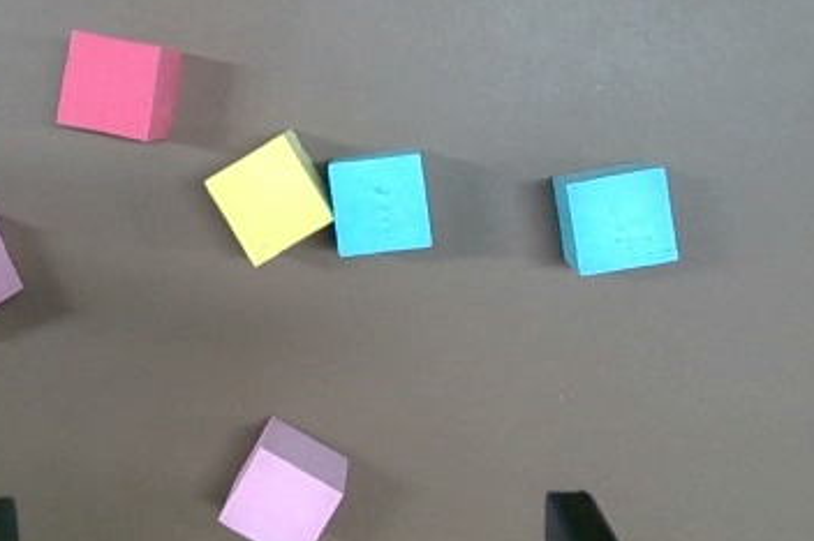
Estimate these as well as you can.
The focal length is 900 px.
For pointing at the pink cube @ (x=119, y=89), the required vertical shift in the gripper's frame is up.
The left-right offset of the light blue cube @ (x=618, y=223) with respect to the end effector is 7.2 in right.
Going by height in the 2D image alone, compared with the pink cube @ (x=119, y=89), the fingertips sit lower.
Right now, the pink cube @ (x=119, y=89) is 17.0 in from the gripper tips.
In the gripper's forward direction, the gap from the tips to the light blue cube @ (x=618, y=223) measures 15.0 in.
